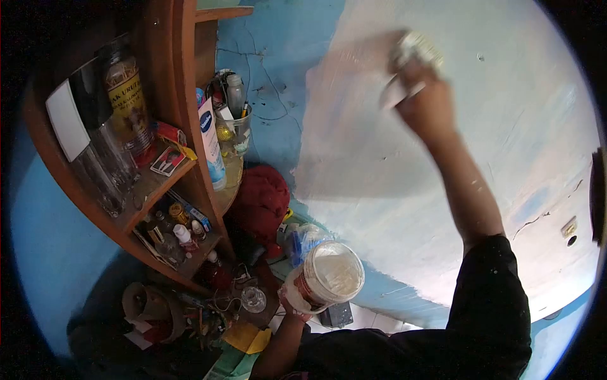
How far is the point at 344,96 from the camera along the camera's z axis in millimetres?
340

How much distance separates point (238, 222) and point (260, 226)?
67 millimetres

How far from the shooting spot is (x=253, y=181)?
1.782 ft

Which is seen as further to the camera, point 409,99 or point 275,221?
point 275,221

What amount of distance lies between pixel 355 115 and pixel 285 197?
0.326 meters

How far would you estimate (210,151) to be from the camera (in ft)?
0.911

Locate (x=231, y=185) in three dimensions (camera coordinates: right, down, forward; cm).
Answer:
(-15.6, -2.5, 37.8)

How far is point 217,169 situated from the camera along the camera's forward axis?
319 mm

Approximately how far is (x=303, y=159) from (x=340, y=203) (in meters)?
0.170

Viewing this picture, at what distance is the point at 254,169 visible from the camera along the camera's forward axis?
0.551 m

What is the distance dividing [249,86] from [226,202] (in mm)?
284

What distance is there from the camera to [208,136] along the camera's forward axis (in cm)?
26.3

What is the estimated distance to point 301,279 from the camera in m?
0.403

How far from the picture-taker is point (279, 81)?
36.4 centimetres

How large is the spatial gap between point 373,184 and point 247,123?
32.5cm

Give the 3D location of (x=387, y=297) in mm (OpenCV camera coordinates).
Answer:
(456, 571, 944)

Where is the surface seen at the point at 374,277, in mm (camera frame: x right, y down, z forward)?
(308, 374, 814)

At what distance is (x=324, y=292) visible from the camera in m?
0.349

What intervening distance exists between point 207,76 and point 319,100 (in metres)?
0.265
